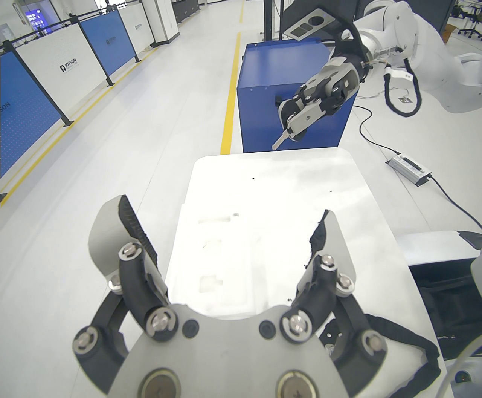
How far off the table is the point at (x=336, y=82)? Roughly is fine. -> 14 inches
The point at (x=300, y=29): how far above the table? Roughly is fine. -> 16 inches
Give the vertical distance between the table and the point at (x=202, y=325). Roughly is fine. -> 15 inches
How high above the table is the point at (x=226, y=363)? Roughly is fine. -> 16 inches
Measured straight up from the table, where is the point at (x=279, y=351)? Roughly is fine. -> 15 inches
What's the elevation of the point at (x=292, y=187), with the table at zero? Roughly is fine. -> 0 inches
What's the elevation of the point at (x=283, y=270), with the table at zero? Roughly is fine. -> 0 inches
